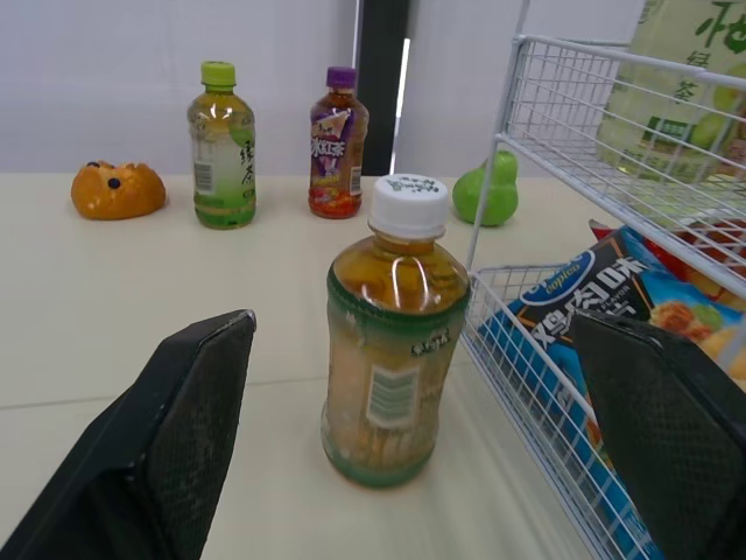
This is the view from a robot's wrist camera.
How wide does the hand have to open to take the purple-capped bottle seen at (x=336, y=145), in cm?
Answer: 5.6 centimetres
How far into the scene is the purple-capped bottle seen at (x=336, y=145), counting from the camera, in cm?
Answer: 47.6 centimetres
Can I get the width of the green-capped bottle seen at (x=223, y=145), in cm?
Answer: 5.9 centimetres
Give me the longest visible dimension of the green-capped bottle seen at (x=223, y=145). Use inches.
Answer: 6.1 inches
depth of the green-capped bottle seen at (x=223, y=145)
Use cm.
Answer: 43.1 centimetres
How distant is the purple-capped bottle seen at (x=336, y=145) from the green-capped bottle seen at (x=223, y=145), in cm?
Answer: 11.3 centimetres
